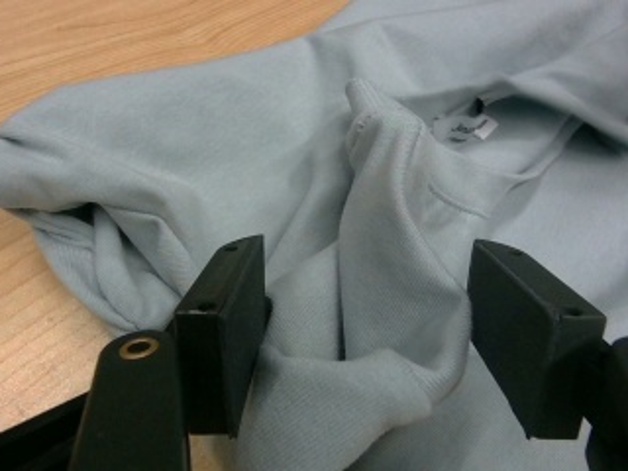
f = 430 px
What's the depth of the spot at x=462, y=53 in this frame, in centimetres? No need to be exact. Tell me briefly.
It's 19 cm away.
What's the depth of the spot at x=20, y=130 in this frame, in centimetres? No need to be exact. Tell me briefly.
It's 10 cm away.
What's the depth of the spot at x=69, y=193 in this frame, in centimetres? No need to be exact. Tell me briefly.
It's 10 cm away.
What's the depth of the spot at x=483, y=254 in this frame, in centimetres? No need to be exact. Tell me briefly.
It's 9 cm away.
